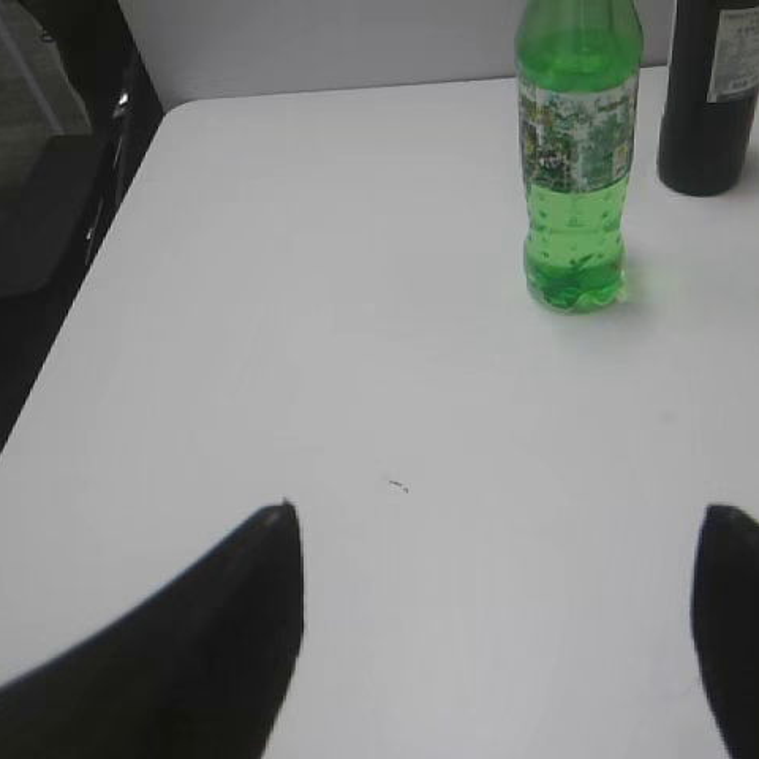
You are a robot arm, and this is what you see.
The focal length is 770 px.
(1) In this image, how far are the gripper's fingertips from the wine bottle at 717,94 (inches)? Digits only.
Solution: 17.4
